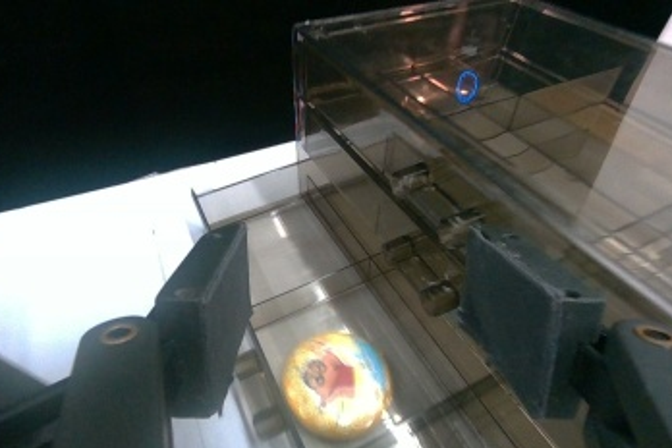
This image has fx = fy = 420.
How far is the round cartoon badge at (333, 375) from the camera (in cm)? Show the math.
True size: about 4.4 cm
Opposite edges: (322, 334), (351, 436)
Size in the image = sqrt((351 - 322)^2 + (436 - 334)^2) = 106 px
Depth = focal length * true size / size in the image = 420 * 4.4 / 106 = 17.4 cm
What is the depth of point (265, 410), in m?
0.17
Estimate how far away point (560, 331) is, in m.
0.07
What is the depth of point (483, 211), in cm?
11.6
